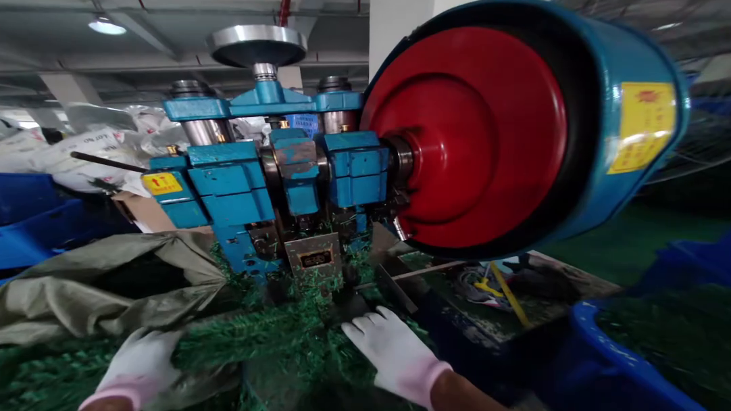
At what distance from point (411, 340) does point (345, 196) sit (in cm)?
31.6

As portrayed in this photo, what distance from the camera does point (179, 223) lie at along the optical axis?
164 mm

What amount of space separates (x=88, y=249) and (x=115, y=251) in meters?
0.10

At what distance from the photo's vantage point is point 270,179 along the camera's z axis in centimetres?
20.3

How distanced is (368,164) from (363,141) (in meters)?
0.04

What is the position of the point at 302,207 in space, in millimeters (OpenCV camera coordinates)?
(-74, 3, 240)

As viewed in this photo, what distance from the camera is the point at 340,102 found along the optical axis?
275 millimetres

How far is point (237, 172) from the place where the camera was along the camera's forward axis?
0.531 feet

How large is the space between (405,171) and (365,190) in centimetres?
5.8

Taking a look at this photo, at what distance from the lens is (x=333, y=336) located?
36.1cm

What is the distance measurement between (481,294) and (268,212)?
750 mm

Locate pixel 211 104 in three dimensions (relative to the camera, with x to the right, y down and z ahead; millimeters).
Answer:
(-178, -156, 214)

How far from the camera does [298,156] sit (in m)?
0.19

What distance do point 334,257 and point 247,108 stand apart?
28.3cm

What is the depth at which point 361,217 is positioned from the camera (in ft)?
1.07

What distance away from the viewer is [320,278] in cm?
30.4

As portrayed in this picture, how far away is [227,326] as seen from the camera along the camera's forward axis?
332 mm

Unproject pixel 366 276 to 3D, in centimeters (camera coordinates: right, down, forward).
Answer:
(0.0, 24.0, 55.8)
